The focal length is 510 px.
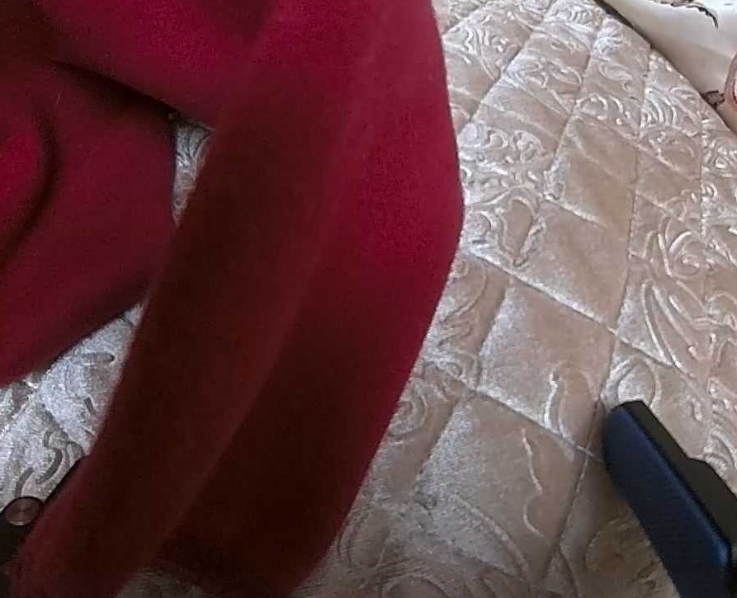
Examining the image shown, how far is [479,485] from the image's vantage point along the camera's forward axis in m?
0.101

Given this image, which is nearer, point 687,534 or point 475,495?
point 687,534

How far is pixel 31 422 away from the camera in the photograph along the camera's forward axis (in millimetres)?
110

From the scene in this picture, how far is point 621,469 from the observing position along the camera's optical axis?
0.313 feet

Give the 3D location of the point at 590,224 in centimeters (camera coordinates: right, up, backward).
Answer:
(6.8, 2.2, -14.4)

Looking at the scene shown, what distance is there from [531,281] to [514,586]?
7.7 cm

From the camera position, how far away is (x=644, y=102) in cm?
19.4

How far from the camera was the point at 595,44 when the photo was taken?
8.72 inches

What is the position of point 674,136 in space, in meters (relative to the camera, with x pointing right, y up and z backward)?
(0.133, 0.069, -0.182)

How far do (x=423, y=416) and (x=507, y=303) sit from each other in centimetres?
3.8

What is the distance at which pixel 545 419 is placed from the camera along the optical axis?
0.109 metres

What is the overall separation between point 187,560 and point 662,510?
0.305 ft

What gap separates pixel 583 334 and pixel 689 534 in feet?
0.208

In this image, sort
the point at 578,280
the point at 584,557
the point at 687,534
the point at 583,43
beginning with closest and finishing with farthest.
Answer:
the point at 687,534 → the point at 584,557 → the point at 578,280 → the point at 583,43

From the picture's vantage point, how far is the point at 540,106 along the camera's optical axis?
0.580ft

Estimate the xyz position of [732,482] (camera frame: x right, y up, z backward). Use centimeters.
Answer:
(9.4, -5.0, -10.1)

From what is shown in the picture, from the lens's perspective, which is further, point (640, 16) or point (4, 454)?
point (640, 16)

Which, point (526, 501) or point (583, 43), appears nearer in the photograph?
point (526, 501)

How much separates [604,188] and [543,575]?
0.123 m

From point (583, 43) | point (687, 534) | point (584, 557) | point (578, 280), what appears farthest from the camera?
point (583, 43)

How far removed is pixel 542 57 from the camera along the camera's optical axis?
20.4 cm

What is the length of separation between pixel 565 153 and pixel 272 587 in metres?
0.158

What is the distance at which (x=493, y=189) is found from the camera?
14.8cm
